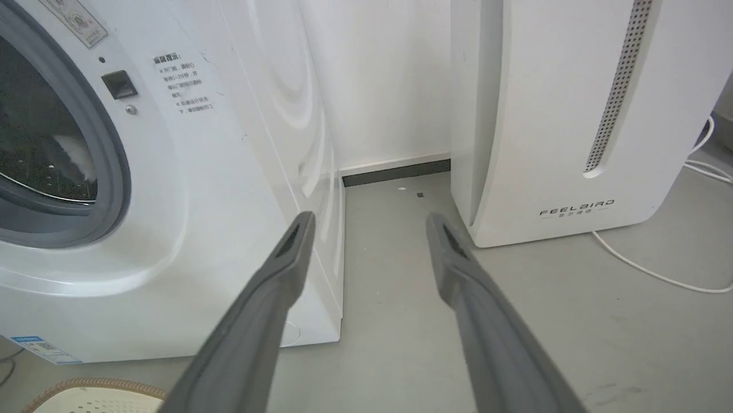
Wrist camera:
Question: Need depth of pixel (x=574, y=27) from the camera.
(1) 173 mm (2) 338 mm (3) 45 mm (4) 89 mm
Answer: (2)

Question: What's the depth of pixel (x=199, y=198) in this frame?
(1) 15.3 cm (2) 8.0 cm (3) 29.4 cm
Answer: (3)

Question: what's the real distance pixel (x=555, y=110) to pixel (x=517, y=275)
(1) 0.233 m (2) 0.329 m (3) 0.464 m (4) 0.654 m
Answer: (2)

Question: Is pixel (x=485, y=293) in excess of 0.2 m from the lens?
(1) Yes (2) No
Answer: (2)

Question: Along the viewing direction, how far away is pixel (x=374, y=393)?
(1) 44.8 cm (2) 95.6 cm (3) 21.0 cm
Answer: (1)

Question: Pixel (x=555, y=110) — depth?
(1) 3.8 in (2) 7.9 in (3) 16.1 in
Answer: (3)

